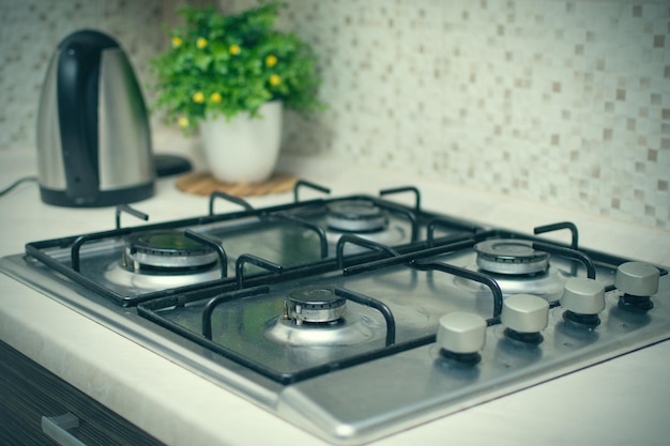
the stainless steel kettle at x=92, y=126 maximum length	23 cm
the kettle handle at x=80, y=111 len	22 cm
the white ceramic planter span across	12 cm
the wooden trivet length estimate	17 cm
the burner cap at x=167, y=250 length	10 cm
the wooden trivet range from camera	209 cm
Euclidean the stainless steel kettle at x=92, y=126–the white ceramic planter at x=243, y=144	22 cm
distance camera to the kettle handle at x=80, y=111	196 cm
